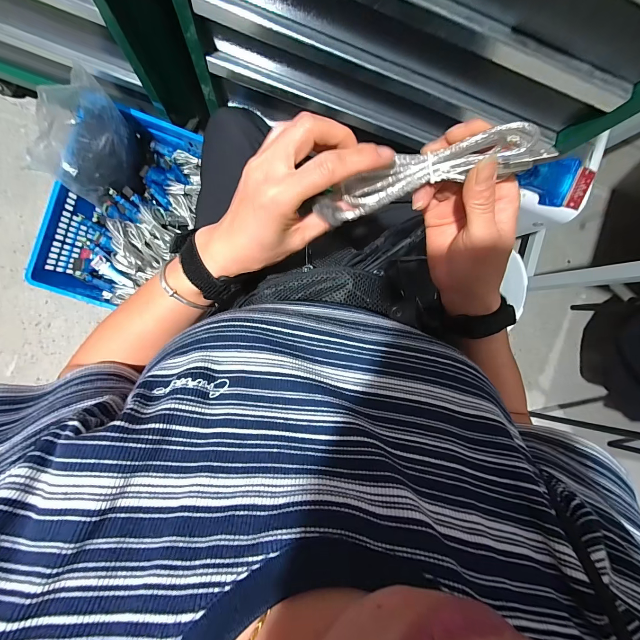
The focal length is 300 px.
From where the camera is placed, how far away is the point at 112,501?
0.467 ft

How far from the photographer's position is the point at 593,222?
1223 mm

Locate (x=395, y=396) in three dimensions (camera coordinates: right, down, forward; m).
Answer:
(0.053, 0.055, 0.214)

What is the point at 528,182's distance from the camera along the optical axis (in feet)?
0.74

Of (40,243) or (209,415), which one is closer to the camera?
(209,415)

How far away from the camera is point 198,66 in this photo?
531 millimetres

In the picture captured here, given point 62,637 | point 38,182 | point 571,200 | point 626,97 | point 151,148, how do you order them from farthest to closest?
point 38,182, point 151,148, point 626,97, point 571,200, point 62,637

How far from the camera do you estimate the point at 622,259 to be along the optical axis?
1368mm

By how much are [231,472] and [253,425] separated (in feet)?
0.09

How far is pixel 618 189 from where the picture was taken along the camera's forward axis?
1.26 m

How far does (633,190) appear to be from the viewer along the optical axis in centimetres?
122.4

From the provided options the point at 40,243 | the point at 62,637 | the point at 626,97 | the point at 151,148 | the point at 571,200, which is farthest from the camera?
the point at 151,148

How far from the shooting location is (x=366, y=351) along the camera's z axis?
23.2cm

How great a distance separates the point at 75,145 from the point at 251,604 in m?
0.86

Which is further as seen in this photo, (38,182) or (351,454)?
(38,182)

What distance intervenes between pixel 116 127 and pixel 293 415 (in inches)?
32.73

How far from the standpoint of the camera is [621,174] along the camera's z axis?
3.720 feet

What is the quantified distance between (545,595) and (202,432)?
201mm

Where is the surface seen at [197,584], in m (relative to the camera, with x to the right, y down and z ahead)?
(-0.052, 0.112, 0.127)

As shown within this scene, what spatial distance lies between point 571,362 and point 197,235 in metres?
1.44

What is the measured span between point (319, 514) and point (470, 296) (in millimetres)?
206

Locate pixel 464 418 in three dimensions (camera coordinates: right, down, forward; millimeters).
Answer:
(102, 70, 212)

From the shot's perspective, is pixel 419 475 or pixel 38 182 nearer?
pixel 419 475
